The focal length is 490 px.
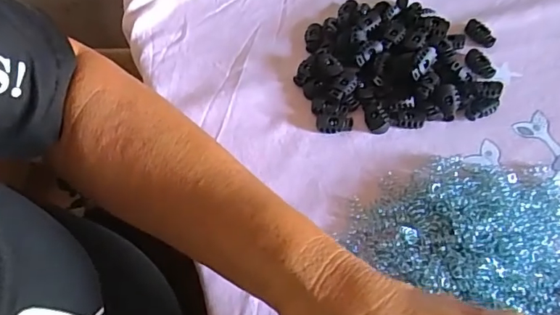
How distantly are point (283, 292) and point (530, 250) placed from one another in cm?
18.2

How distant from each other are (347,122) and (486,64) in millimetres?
132

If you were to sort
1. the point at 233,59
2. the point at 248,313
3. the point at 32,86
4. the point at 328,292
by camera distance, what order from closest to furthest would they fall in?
the point at 328,292 < the point at 32,86 < the point at 248,313 < the point at 233,59

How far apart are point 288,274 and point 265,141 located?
0.18 meters

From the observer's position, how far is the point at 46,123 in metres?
0.27

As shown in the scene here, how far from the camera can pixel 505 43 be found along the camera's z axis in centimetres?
42.5

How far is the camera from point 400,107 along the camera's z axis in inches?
15.01

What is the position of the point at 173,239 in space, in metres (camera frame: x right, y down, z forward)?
(-0.062, 0.048, 0.283)

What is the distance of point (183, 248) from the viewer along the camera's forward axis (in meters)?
0.28

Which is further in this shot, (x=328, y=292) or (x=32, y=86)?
(x=32, y=86)

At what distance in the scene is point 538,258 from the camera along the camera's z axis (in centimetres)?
30.4

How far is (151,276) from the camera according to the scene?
32.4 cm

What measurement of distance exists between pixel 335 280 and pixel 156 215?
118 millimetres

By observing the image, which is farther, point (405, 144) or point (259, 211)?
point (405, 144)

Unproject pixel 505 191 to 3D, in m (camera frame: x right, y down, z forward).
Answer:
(0.154, 0.023, 0.333)

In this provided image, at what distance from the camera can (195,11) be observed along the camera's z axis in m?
0.46

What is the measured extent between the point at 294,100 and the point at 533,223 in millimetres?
195

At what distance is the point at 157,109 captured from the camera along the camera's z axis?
277 mm

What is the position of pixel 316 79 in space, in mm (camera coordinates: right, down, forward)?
(30, -64, 399)

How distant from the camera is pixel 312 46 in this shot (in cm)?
42.8

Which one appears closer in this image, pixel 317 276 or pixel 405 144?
pixel 317 276

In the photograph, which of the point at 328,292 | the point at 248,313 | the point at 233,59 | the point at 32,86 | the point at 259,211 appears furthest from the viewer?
the point at 233,59

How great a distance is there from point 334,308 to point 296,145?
0.634 feet
